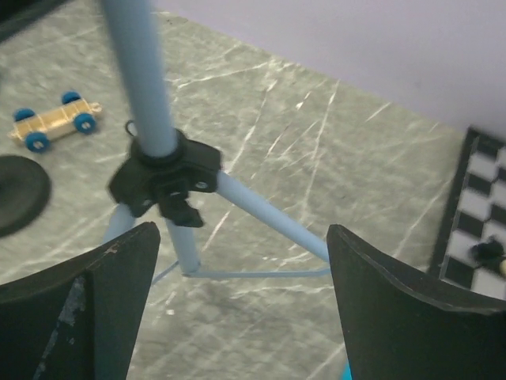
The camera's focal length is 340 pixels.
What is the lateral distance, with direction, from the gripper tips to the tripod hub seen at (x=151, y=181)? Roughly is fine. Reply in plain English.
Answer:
It's 2 inches left.
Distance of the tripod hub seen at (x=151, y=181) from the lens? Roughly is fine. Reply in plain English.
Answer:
The camera is 7 inches from the tripod hub seen at (x=151, y=181).
